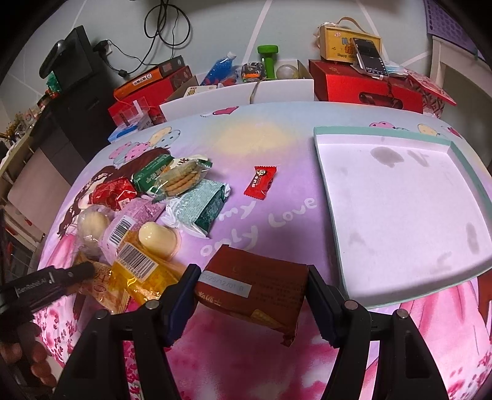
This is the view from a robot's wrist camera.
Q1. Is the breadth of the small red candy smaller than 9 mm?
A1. no

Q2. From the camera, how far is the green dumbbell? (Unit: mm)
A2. 481

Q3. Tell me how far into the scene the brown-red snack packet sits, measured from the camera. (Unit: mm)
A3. 100

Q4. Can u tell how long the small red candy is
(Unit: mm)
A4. 41

